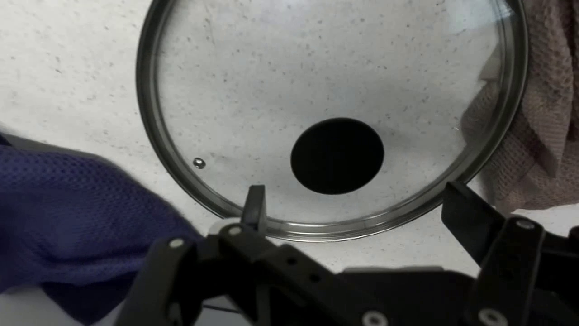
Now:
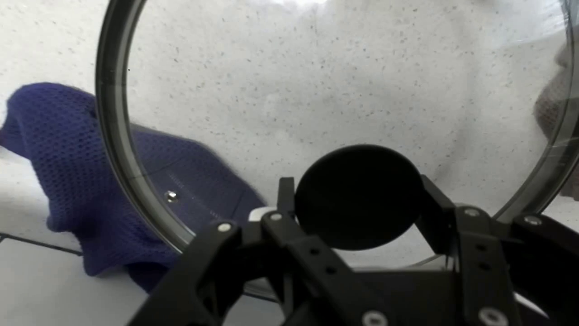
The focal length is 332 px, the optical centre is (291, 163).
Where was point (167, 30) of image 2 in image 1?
[42, 36]
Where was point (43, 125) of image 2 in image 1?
out of view
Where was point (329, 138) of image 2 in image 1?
[241, 153]
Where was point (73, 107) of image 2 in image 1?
out of view
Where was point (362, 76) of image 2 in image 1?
[268, 91]
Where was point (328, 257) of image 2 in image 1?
on the gripper
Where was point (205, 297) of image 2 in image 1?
on the gripper
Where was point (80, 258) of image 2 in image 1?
out of view
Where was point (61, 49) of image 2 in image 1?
out of view
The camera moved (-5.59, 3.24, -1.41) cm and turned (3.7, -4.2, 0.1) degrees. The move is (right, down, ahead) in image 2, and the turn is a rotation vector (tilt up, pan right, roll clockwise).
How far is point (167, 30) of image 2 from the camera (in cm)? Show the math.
Match in image 1: (42, 36)
Lens distortion: small
Without the rotation = (42, 36) rotated by (-3.7, 4.2, -0.1) degrees = (83, 66)
Shift in x = 83 - 167 = -84 px
Pixels from centre = 83 - 291 = -208 px
Depth = (focal length * move right - pixels from centre * move ahead) / shift = (332 * (-5.59) - (-208) * (-1.41)) / (-84) = (-1855.88 - 293.28) / (-84) = -2149.16 / (-84) = 25.6 cm
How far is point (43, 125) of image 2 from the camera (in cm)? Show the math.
Match in image 1: out of view, so can't triangulate
Estimated depth: about 25.9 cm
